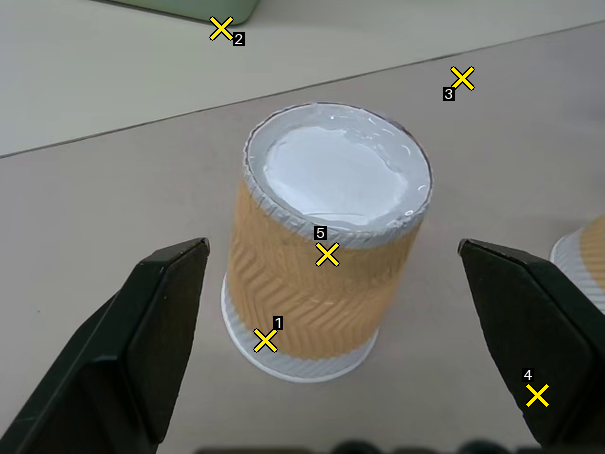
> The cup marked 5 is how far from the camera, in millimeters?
about 108 mm
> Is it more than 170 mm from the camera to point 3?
yep
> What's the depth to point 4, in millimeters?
about 71 mm
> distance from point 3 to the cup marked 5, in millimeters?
about 274 mm
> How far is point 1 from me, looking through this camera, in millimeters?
about 145 mm
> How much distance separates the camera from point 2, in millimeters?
about 311 mm
